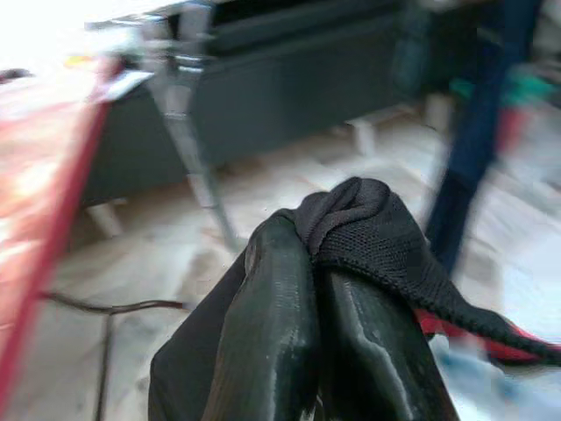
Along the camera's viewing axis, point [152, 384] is 17.4 cm out.
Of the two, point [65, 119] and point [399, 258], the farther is point [65, 119].
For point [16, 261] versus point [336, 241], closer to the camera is point [336, 241].
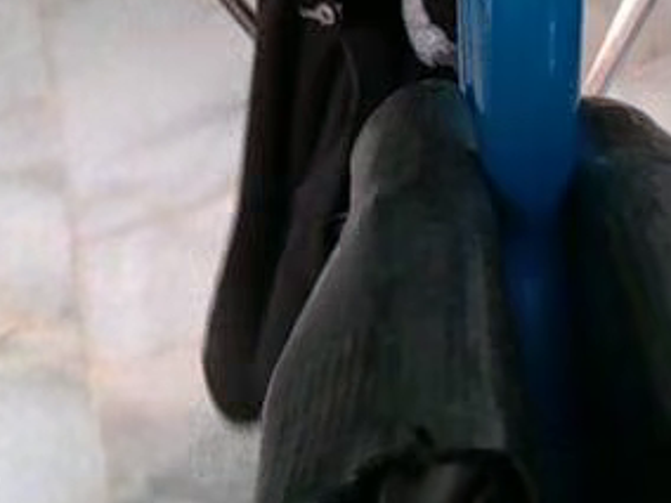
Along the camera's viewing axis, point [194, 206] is 102.1 cm out.
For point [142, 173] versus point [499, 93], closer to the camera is point [499, 93].
